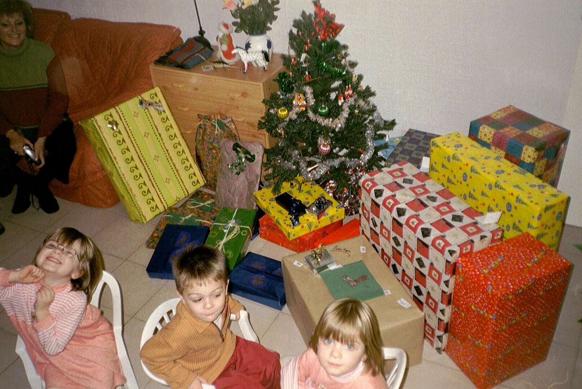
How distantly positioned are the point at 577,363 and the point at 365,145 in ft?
5.45

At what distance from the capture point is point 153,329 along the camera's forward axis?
1.92 m

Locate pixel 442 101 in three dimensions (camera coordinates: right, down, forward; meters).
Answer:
(1.05, -0.64, 3.29)

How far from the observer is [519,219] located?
2.24 meters

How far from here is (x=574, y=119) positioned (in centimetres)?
279

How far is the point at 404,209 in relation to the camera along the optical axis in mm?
2420

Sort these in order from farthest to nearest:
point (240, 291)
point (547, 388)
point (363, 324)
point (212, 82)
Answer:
1. point (212, 82)
2. point (240, 291)
3. point (547, 388)
4. point (363, 324)

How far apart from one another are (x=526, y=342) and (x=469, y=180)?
0.81 meters

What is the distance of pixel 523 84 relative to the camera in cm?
295

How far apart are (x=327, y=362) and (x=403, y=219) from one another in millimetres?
956

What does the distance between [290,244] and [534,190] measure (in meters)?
1.55

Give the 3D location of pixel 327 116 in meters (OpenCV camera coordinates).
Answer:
(0.23, -0.50, 2.99)

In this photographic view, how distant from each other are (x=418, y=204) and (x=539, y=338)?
33.1 inches

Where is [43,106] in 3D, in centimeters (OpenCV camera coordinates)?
(-193, -69, 370)

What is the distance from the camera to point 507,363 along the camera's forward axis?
2.23 metres

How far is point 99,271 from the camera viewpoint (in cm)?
219

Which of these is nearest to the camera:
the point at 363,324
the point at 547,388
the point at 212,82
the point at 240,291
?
the point at 363,324

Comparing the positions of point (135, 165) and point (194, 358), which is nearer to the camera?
point (194, 358)

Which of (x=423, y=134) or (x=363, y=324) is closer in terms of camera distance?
(x=363, y=324)

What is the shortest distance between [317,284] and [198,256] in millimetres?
817

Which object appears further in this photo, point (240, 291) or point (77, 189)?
point (77, 189)

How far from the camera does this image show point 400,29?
10.4 feet

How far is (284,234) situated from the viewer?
3.18 metres
